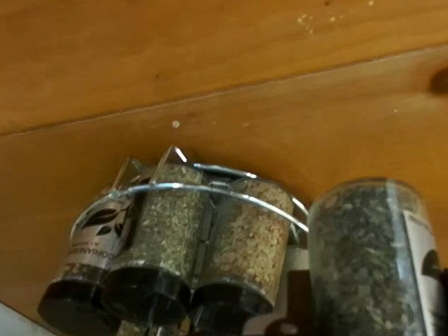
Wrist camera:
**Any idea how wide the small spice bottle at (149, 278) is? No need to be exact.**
The small spice bottle at (149, 278): about 0.04 m.

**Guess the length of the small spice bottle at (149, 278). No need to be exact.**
Around 0.07 m long.

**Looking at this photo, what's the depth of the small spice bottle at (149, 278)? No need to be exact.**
About 0.26 m.

